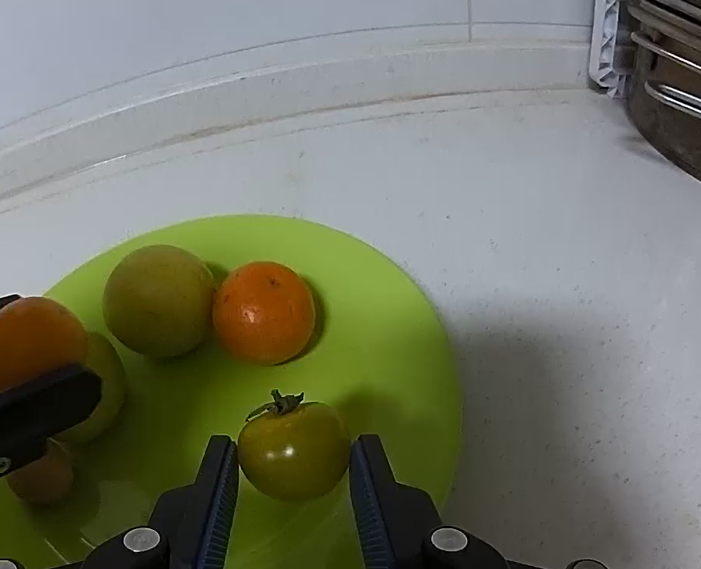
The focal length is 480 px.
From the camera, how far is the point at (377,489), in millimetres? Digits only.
93

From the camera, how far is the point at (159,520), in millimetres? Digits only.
78

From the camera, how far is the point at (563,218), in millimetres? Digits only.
264

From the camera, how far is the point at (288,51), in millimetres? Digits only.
353

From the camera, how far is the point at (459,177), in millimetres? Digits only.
298

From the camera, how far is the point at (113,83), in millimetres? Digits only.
334

